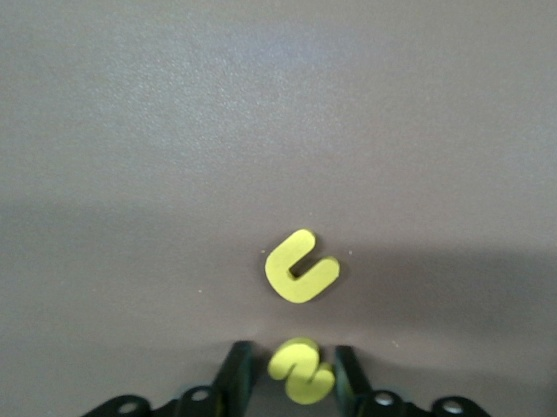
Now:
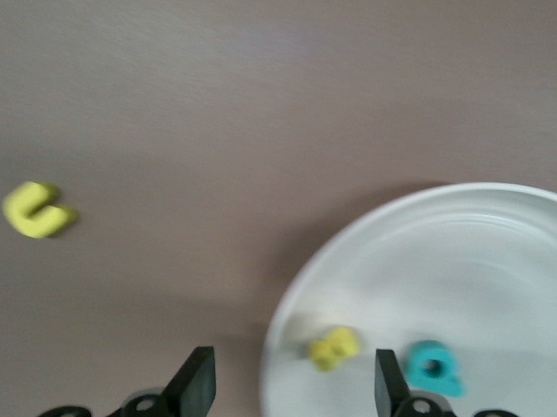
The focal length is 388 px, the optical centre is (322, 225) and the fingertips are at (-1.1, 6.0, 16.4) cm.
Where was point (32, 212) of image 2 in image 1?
[300, 268]
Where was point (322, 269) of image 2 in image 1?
out of view
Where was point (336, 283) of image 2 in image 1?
out of view
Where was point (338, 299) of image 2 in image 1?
out of view
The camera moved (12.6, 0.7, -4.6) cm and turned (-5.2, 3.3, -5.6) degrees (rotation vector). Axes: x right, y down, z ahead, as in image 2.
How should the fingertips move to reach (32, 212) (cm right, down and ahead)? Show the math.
In image 1: (300, 268)
Lens distortion: small
Without the rotation = (300, 268) rotated by (5.2, -3.3, 5.6) degrees = (275, 229)
Disparity in x = 275 - 32 = 243 px
Pixels from centre = 275 - 322 = -47 px
Depth = (focal length · move right - pixels from centre · move ahead) / disparity = (388 · 12.6 - (-47) · (-4.6)) / 243 = (4888.8 - 216.2) / 243 = 4672.6 / 243 = 19.2 cm
Right of the camera ≈ -14.5 cm
Down from the camera ≈ -0.7 cm
From the fingertips = (right, down, depth) - fingertips = (-14.5, -0.7, 19.2) - (-1.1, 6.0, 16.4) = (-13.4, -6.7, 2.8) cm
Between the fingers? no
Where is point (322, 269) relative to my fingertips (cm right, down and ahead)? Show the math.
In image 1: out of view, so can't triangulate
Depth by eye ≈ 17.7 cm
Right of the camera = (x - centre x) · depth / focal length = (322 - 322) · 17.7 / 388 = 0.0 cm
Down from the camera = (y - centre y) · depth / focal length = (269 - 225) · 17.7 / 388 = 2.0 cm
From the fingertips = (right, down, depth) - fingertips = (0.0, 2.0, 17.7) - (-1.1, 6.0, 16.4) = (1.1, -4.0, 1.3) cm
Between the fingers? no
